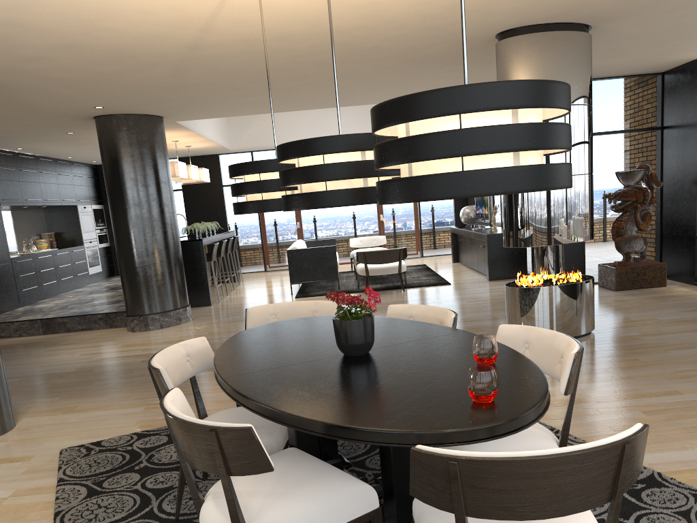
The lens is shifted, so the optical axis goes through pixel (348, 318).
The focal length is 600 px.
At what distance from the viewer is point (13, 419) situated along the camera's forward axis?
4.51m

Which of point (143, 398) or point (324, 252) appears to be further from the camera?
point (324, 252)

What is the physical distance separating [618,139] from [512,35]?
378 centimetres

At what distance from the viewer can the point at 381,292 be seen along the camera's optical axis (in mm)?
9391

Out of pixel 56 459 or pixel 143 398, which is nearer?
pixel 56 459

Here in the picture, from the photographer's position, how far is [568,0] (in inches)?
174

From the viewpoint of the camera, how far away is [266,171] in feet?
9.96

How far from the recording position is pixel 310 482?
86.1 inches

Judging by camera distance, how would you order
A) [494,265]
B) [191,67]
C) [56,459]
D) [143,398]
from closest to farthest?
[56,459] → [143,398] → [191,67] → [494,265]

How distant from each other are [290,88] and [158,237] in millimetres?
2621

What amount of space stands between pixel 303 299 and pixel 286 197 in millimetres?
6969

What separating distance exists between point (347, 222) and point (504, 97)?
570 inches

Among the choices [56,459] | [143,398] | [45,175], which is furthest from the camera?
[45,175]

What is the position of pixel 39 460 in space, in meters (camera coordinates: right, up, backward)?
(-1.97, -0.90, -3.82)

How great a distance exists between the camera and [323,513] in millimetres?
2053

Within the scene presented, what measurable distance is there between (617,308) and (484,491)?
19.3 ft

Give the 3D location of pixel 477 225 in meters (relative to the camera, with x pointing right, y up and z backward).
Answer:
(2.61, 1.90, -12.15)

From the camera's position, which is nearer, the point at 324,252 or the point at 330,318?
the point at 330,318

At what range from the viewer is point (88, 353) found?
6.88m

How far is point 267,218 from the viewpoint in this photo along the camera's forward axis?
13788 mm

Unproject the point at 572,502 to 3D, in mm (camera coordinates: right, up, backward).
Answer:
(558, -457, -1499)

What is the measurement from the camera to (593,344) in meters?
5.33

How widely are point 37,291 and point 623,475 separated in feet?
35.0
